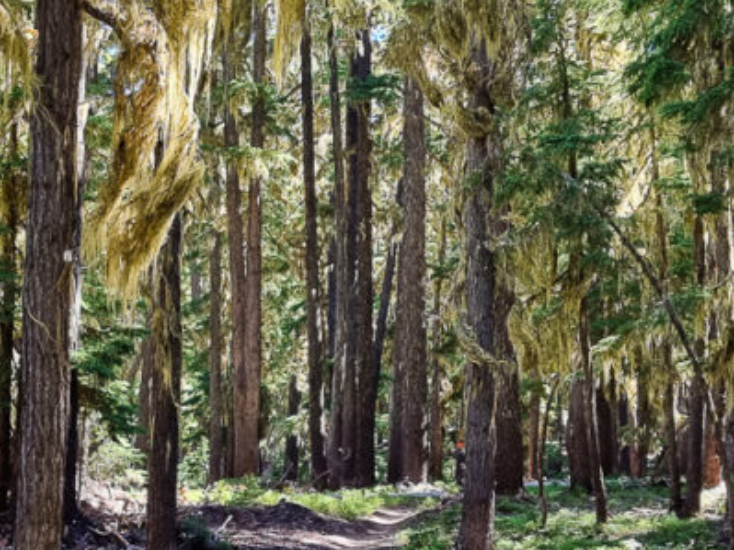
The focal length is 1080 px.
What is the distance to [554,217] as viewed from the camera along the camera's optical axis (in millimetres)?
16093

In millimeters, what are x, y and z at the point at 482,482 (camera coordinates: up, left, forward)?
(-2817, -1519, 15125)

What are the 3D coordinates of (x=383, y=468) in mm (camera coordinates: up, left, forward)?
(-6088, -426, 34714)

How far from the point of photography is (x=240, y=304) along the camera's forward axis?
2399 centimetres

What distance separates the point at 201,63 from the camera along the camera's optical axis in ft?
24.5

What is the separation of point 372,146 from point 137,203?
2169cm

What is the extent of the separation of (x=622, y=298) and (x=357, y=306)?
299 inches

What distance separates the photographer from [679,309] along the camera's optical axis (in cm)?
1715

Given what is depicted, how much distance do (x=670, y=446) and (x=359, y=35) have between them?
1099cm

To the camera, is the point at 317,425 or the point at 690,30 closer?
the point at 690,30

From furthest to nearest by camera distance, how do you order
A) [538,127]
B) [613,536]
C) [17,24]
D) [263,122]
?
[263,122] → [538,127] → [613,536] → [17,24]

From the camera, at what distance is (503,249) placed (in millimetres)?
15923

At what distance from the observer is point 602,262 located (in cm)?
1666

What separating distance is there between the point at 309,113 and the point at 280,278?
1437 cm

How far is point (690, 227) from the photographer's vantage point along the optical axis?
2075cm

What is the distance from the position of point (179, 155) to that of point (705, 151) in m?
10.2

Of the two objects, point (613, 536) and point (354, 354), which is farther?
point (354, 354)

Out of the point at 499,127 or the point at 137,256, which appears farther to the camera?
the point at 499,127

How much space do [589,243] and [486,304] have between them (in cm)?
220

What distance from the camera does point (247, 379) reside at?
24812 mm

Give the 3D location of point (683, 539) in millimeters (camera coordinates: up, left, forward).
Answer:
(-3909, -4591, 16904)

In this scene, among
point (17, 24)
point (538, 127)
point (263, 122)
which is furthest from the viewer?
point (263, 122)

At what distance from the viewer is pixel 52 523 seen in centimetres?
677
